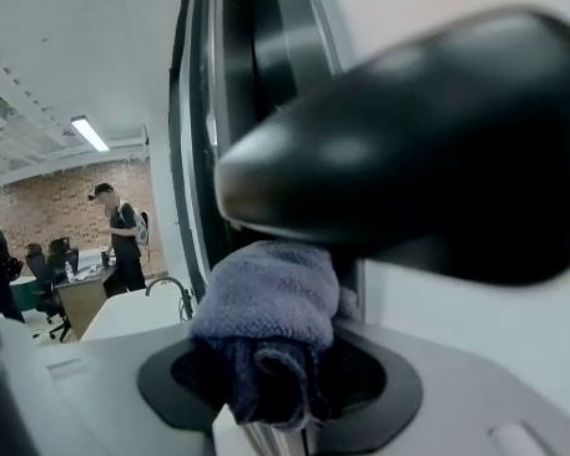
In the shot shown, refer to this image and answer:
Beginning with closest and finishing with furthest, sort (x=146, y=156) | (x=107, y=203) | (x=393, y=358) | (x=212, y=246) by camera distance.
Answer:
(x=393, y=358), (x=212, y=246), (x=107, y=203), (x=146, y=156)

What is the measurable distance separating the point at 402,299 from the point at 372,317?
0.075 ft

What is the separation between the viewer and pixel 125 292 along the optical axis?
163.8cm

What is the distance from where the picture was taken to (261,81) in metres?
0.123

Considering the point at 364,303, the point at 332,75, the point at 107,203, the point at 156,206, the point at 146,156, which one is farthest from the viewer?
the point at 146,156

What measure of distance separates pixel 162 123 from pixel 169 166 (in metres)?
0.650

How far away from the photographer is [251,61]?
0.124 m

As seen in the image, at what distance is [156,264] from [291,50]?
11.439 ft

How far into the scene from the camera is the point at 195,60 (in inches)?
5.60

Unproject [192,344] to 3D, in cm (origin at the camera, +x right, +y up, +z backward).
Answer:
(-3.8, -4.9, -6.6)

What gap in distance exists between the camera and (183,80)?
16.4 cm

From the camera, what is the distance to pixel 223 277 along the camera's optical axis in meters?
0.084

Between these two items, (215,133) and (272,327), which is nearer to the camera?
(272,327)

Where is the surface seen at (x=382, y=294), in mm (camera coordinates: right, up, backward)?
(51, -35, -90)

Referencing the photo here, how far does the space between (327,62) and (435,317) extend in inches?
5.40

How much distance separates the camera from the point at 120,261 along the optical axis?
1.647m

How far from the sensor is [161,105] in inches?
76.01

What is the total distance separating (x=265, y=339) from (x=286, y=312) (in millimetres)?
14

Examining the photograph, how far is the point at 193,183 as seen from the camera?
6.34 inches

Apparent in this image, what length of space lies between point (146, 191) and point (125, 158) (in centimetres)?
78.5

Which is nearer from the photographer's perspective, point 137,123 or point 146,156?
point 137,123

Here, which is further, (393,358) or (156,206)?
(156,206)

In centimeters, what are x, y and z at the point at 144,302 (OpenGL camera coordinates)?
(-116.3, -62.3, -127.9)
